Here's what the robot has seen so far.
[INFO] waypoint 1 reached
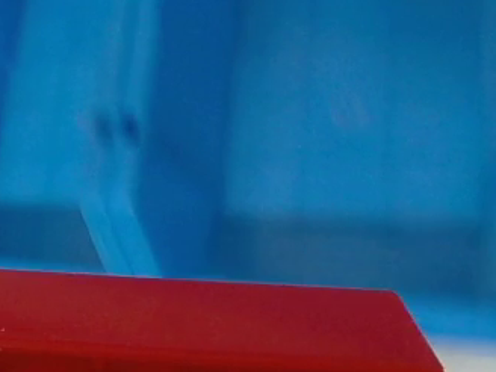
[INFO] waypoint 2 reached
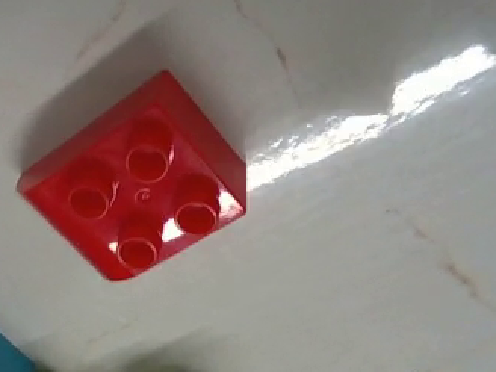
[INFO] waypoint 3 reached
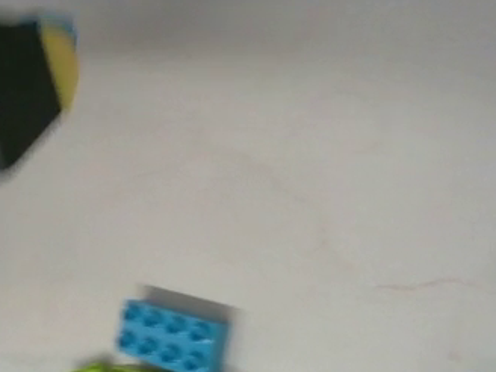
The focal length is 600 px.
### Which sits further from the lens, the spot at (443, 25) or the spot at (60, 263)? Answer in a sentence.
Looking at the spot at (60, 263) and the spot at (443, 25), the one further back is the spot at (60, 263).

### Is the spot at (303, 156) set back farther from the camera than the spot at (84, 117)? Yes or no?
No.

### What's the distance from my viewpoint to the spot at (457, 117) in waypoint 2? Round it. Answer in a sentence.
By my estimate, the spot at (457, 117) in waypoint 2 is 0.14 m from the camera.

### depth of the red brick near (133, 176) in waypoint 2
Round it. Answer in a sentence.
The camera is separated from the red brick near (133, 176) in waypoint 2 by 0.12 m.

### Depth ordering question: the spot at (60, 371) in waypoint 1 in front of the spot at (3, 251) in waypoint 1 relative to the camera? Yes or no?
Yes.

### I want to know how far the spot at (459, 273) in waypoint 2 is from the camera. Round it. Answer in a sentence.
The spot at (459, 273) in waypoint 2 lies at roughly 0.16 m from the camera.

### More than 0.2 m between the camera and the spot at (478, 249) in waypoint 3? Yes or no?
Yes.

